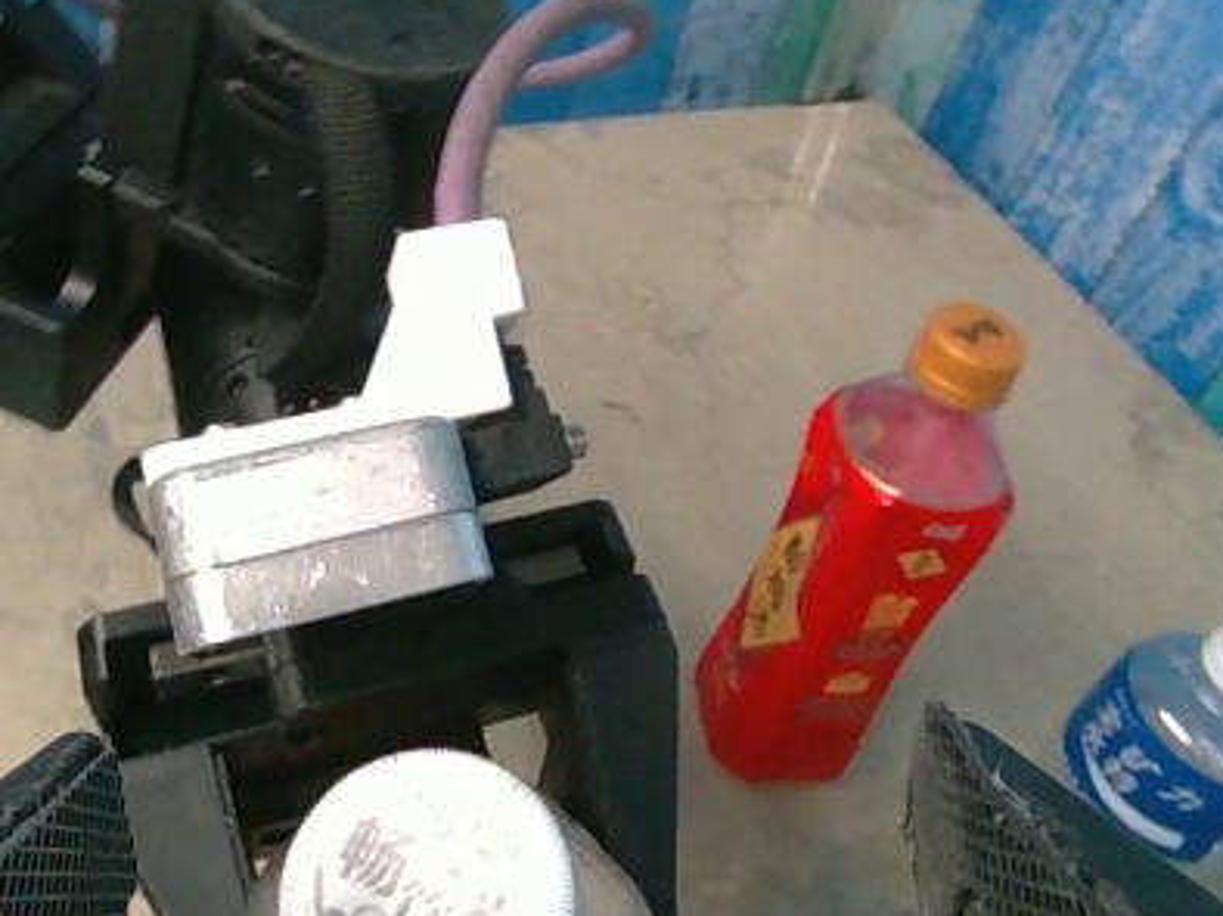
If the image were flipped only top to bottom, which side of the white cap seen at <429, 870> would the red-and-yellow bottle seen at <848, 572> be on, left or right?
Right

Splitting the image down the middle, would the right piece hold less or more of the red-and-yellow bottle seen at <848, 572> than the left piece?
More

An instruction says 'move ___ from the white cap seen at <429, 870> to reach the blue-label bottle seen at <1181, 740>' in the camera's view. Which word would make it wrong, right or left?
Left

With equal real widths, which would appear narrower in the image: the orange cap seen at <970, 358> or the white cap seen at <429, 870>?
The orange cap

At the same distance, could all of the red-and-yellow bottle seen at <848, 572> be captured in a frame sized to just contain the orange cap seen at <970, 358>?
No

Compared with the orange cap seen at <970, 358>, does the white cap seen at <429, 870> have more room between it and the photo's top edge?
Yes

